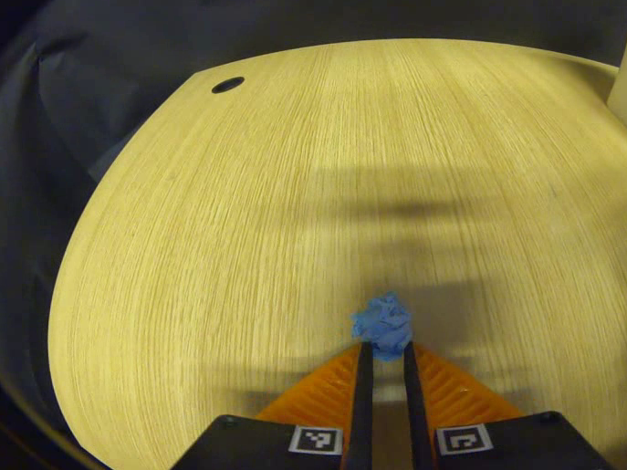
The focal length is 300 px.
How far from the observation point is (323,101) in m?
0.283

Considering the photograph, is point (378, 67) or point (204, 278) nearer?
point (204, 278)

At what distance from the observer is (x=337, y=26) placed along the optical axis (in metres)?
0.333

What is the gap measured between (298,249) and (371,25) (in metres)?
0.396

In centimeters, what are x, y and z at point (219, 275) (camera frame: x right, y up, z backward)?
(-6.8, -3.2, -20.0)

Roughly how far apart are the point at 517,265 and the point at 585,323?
6.6cm

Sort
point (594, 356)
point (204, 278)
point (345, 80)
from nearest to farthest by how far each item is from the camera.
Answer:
point (594, 356)
point (204, 278)
point (345, 80)

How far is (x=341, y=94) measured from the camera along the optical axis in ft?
0.931

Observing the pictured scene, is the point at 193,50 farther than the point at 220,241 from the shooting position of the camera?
Yes

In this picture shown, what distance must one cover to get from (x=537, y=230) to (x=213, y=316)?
230mm

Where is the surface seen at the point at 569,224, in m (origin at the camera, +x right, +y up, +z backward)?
(0.178, 0.006, -0.147)

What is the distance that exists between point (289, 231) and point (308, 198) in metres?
0.032

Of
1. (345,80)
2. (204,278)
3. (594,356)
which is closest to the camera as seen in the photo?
(594,356)

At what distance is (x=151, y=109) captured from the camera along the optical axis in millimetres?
436

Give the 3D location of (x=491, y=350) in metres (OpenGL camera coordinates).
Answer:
(0.094, -0.076, -0.128)

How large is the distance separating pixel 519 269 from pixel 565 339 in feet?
0.198

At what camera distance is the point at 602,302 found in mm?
114

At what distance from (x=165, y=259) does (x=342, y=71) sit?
309mm

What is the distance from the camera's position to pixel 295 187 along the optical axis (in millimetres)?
224

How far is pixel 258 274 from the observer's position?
192 millimetres

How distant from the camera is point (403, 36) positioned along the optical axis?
344 millimetres

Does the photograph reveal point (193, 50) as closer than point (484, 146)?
No

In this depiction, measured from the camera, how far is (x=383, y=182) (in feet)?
0.676
